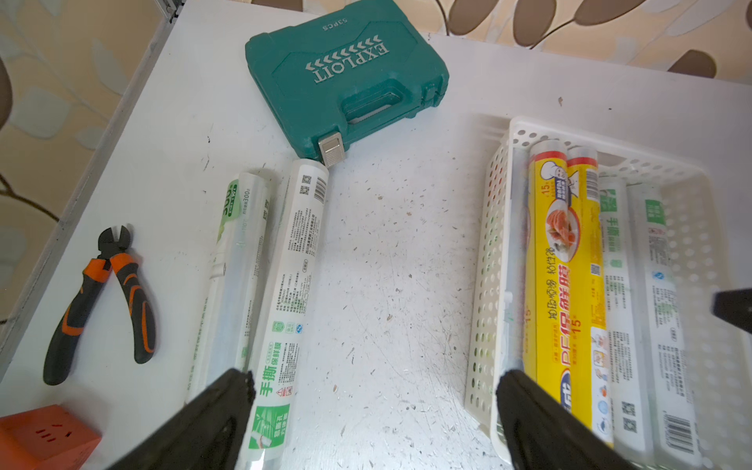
> Given a maximum fingertip travel of 61 cm, is the green tool case at (345,78) out of reach of the gripper?
A: Yes
B: No
B
> Moving the green tool case at (345,78) toward the clearer roll: up or down, as seen in the picture?
A: up
B: down
B
> Along the camera's axes, how far is it from the barcode at (320,190) to the clearer roll at (234,259) in each of left/right, up/down and forward/back?
A: 8.3 cm to the right; 7.6 cm down; 3.8 cm back
B: 8.3 cm to the left; 7.6 cm up; 3.8 cm back
C: 8.3 cm to the left; 7.6 cm down; 3.8 cm back
D: 8.3 cm to the right; 7.6 cm up; 3.8 cm back
C
